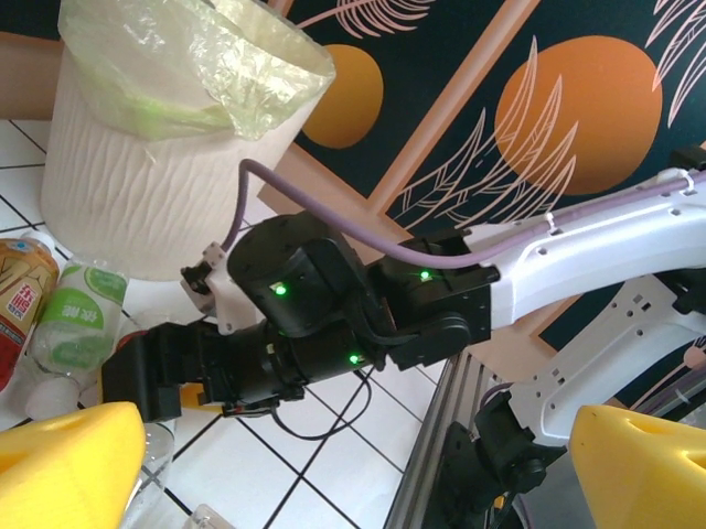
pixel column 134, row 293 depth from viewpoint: 48.9 cm
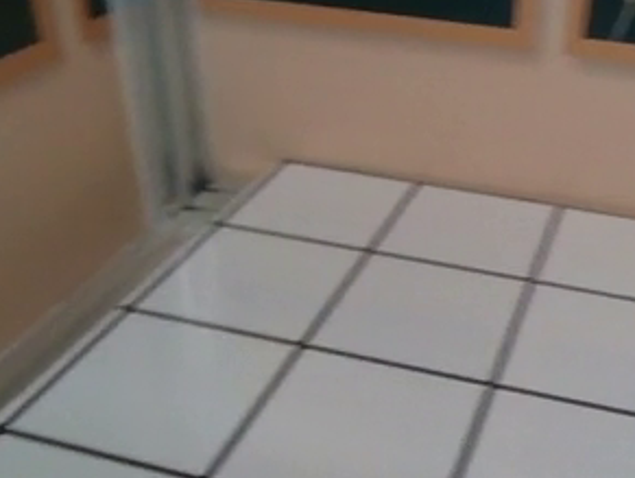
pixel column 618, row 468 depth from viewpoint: 35.3 cm
